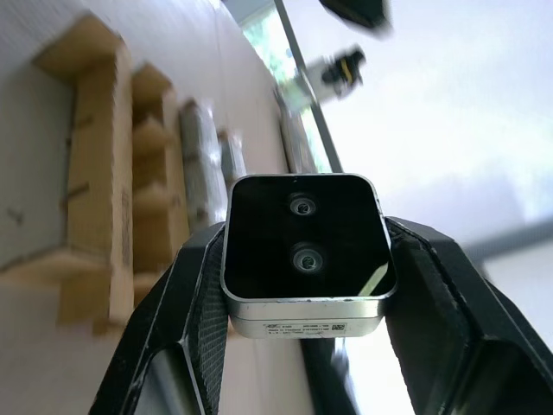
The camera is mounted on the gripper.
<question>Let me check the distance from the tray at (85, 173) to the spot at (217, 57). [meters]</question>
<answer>~0.375 metres</answer>
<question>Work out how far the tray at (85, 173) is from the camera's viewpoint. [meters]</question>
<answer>Maybe 0.188 metres.</answer>
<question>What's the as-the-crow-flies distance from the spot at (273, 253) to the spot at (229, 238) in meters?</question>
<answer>Best guess: 0.012 metres.</answer>
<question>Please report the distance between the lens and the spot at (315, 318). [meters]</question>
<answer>About 0.086 metres from the camera.</answer>
